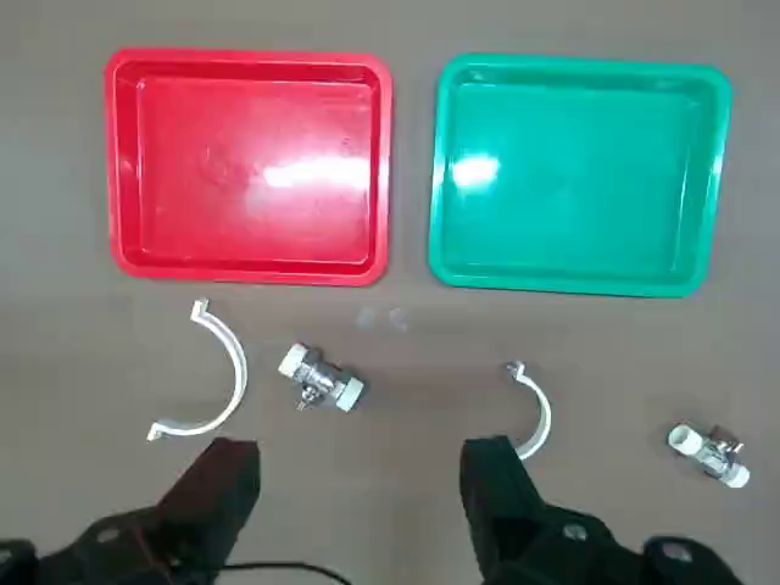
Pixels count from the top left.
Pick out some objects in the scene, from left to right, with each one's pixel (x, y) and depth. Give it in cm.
1. red plastic tray: [234, 166]; 57.6 cm
2. metal valve fitting: [322, 382]; 56.6 cm
3. white curved plastic part: [540, 435]; 60.0 cm
4. green plastic tray: [550, 174]; 57.1 cm
5. metal valve fitting: [717, 452]; 59.0 cm

